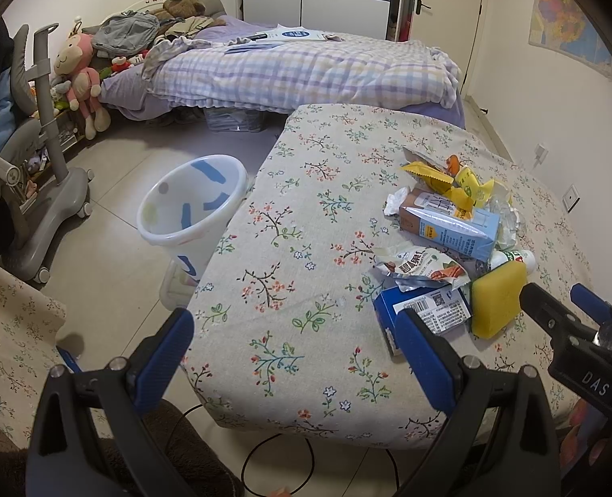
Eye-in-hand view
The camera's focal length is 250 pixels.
Q: Report the depth value at pixel column 306, row 162. No need to be exact. Reply in plain English.
A: Pixel column 306, row 162 sits 36 cm from the camera.
Q: Do you have the white bin in sight?
A: yes
